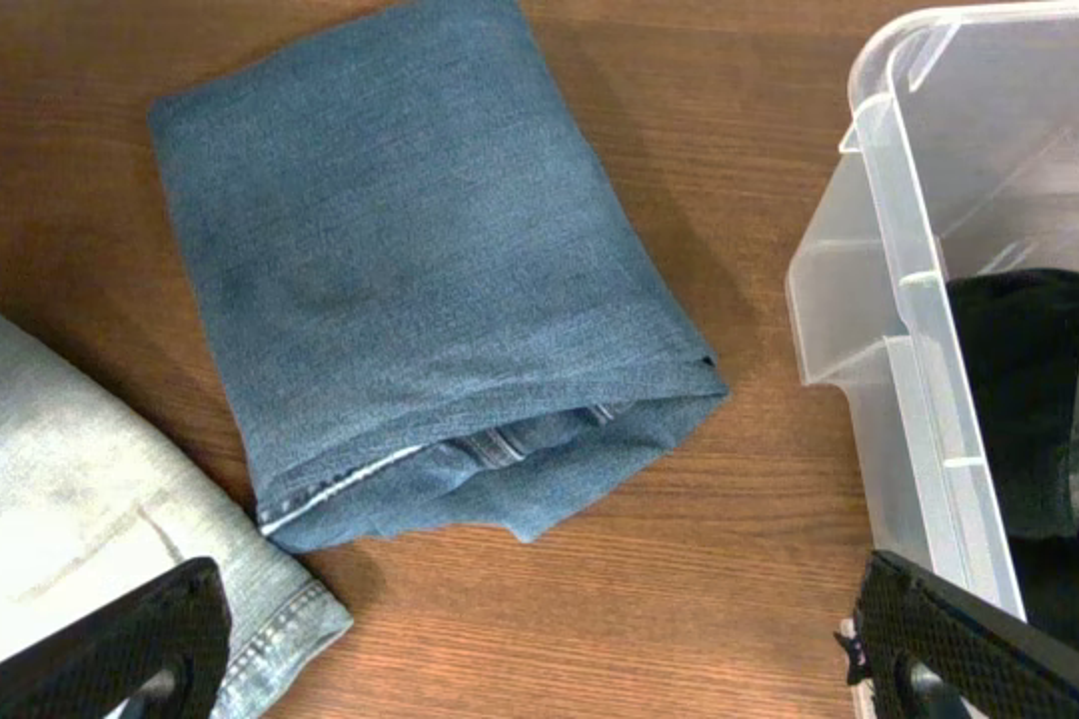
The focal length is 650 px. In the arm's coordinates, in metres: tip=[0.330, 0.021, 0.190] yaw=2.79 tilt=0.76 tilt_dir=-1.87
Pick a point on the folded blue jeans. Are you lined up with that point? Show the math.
Folded blue jeans: at (406, 260)
Spot straight below the gripper: (568, 574)
Gap right in the image ≈ -0.066 m
Gap up in the image ≈ 0.125 m
Image right, in the arm's axes = (cos(yaw), sin(yaw)) = (cos(2.79), sin(2.79)) = (-0.939, 0.344)
Image up, in the arm's axes = (-sin(yaw), cos(yaw)) = (-0.344, -0.939)
Move = gap right × image right + gap up × image up = -0.066 × (-0.939, 0.344) + 0.125 × (-0.344, -0.939) = (0.019, -0.140) m
Goal = tip + move = (0.330, 0.021) + (0.019, -0.140) = (0.349, -0.119) m
Distance to move = √(0.019² + (-0.140)²) = 0.141 m
Lined up (within 0.02 m)? 0.141 ≥ 0.02, so no
